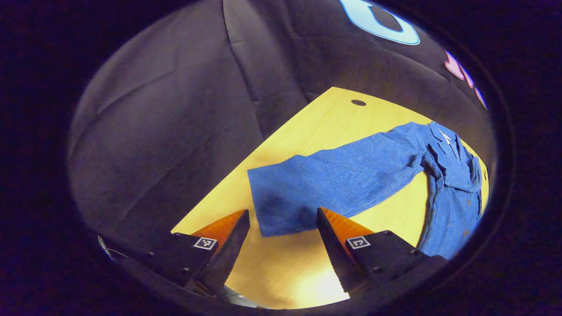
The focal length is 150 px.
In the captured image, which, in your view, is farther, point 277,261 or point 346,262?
point 277,261

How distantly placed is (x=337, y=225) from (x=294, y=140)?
0.794ft

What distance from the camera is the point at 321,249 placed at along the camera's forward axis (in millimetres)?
146

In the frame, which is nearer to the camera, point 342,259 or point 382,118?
point 342,259

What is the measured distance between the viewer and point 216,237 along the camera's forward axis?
7.9 cm

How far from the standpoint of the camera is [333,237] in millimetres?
87

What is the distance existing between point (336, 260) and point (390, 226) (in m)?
0.160

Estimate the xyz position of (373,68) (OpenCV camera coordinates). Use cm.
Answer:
(35.3, -39.5, 35.9)

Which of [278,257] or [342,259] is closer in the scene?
[342,259]

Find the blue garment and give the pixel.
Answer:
[353,176]

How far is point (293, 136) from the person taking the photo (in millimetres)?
325

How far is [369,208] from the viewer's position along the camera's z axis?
17.7 centimetres

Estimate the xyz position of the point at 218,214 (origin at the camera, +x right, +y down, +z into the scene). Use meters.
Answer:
(-0.101, 0.104, 0.200)

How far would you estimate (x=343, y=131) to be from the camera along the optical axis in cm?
32.4

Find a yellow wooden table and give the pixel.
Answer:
(308, 131)

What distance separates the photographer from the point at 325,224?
0.112 m

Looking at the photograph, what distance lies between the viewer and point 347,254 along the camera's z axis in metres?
0.059

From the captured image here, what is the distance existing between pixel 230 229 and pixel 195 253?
46 millimetres

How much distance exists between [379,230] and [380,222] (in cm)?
1.3
